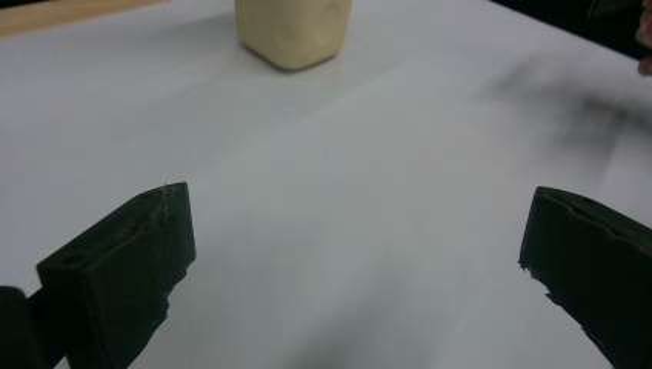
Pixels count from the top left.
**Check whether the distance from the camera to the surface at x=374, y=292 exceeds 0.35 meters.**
nope

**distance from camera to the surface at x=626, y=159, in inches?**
11.5

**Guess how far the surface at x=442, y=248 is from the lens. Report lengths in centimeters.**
20.0

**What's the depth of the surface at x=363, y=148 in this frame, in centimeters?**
24.8

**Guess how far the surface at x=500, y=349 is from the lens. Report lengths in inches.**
6.5

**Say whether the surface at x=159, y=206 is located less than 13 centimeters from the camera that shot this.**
yep

